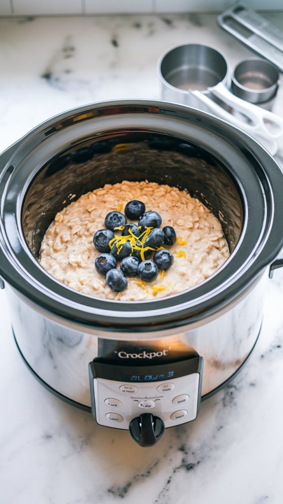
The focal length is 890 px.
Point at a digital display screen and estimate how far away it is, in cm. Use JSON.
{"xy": [148, 377], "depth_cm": 77.2}
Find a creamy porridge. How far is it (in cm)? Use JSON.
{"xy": [156, 197], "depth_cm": 97.9}
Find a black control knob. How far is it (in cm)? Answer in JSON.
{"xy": [146, 429], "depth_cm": 79.9}
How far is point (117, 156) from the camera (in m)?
0.947
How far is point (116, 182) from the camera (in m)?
0.991
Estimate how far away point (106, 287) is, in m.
0.889
